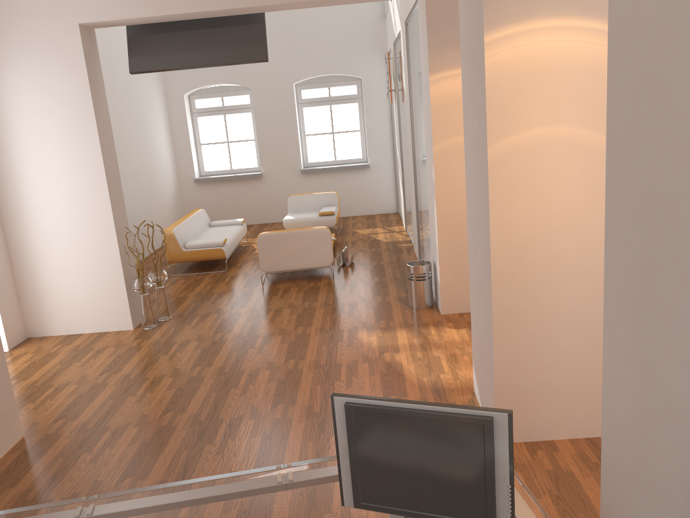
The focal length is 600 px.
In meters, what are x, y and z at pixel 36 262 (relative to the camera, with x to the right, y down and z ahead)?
(-3.12, 0.03, 6.04)

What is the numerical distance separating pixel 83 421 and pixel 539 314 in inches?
127

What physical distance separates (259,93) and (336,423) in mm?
10365

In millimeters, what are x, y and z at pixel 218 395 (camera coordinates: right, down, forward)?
(-953, 1029, 4506)

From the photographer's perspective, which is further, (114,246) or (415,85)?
(415,85)

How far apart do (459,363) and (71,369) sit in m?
3.36

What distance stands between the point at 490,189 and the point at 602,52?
87 centimetres

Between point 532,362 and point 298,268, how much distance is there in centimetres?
430

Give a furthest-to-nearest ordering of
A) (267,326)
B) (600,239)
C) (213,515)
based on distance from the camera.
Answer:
(267,326) → (600,239) → (213,515)

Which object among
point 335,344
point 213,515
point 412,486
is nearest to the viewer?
point 412,486

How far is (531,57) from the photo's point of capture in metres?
3.03

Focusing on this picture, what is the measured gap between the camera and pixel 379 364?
15.8 ft

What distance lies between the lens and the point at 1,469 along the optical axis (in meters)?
3.75

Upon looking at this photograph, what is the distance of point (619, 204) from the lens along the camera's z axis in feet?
5.17

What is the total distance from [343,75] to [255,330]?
7.19 metres

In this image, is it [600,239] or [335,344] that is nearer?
[600,239]

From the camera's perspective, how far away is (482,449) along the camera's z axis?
1.62 metres

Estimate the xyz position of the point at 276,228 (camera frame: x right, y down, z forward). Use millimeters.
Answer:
(-1285, -563, 11225)

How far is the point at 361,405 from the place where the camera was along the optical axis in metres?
1.72

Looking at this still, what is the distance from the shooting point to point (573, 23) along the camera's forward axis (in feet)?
9.81

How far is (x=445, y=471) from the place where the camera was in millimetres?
1679

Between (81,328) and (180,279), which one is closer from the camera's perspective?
(81,328)

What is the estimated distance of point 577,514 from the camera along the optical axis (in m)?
2.89
